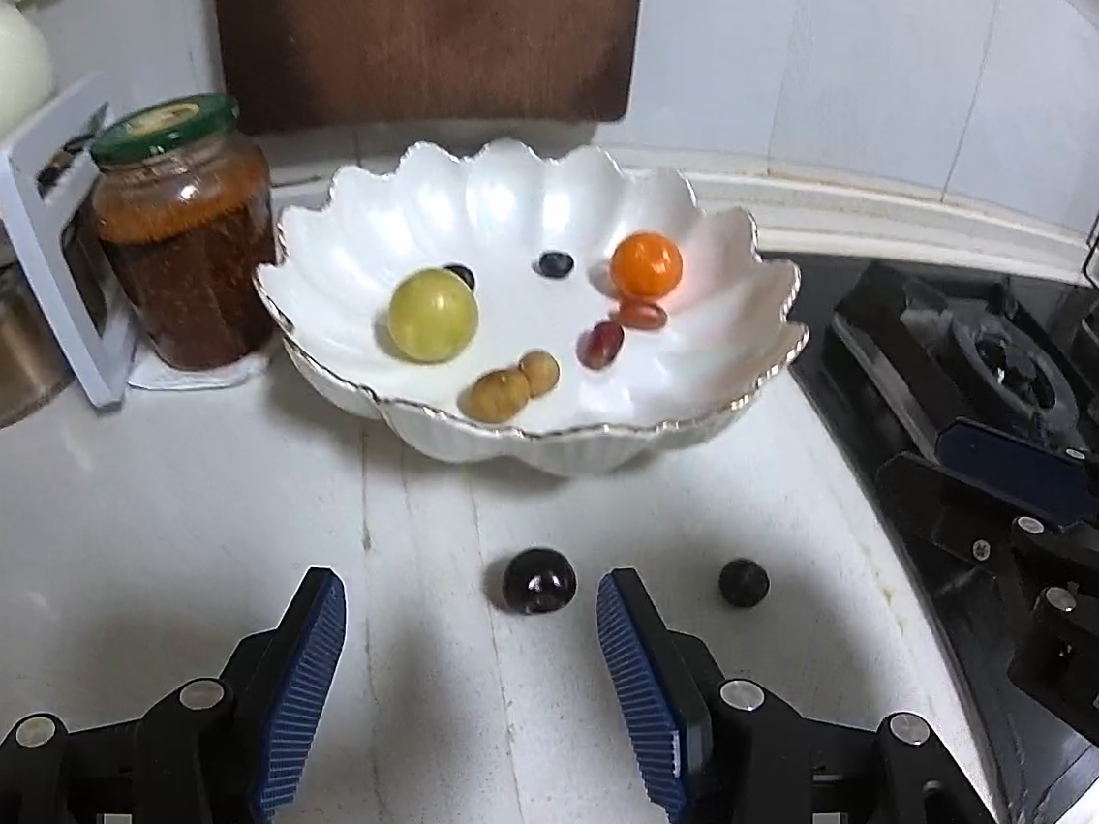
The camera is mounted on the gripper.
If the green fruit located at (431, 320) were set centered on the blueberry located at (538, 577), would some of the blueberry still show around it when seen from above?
no
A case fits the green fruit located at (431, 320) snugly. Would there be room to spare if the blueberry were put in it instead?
yes
